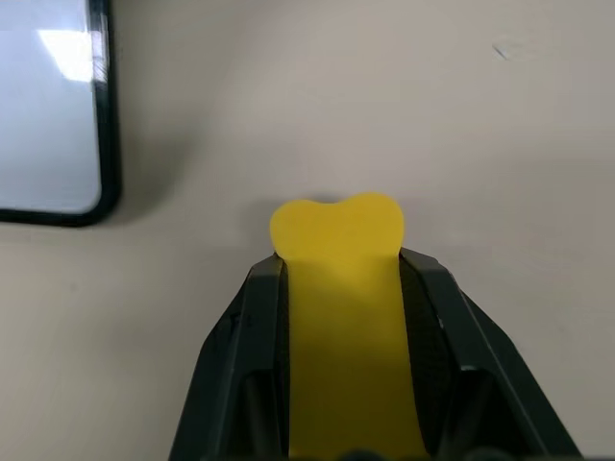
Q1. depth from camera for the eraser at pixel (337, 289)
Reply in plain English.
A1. Approximately 3.4 inches.

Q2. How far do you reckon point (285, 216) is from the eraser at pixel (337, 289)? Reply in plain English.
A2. Roughly 0.8 inches in a straight line.

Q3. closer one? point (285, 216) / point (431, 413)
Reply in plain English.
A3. Point (431, 413) is nearer the lens.

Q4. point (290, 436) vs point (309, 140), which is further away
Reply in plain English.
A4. Point (309, 140) is deeper.

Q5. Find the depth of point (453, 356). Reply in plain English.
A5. It's roughly 2.5 inches from the lens.

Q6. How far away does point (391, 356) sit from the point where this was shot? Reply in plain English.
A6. That's 3.3 inches.

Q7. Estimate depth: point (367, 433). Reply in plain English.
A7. It's roughly 3.1 inches from the lens.

